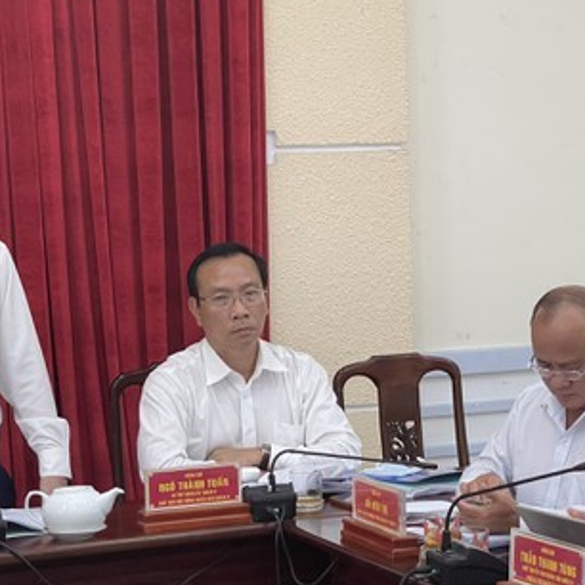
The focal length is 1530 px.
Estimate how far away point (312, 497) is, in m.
3.008
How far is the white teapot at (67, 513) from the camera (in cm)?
287.9
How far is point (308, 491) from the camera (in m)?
3.205
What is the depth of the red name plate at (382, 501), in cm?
274.0
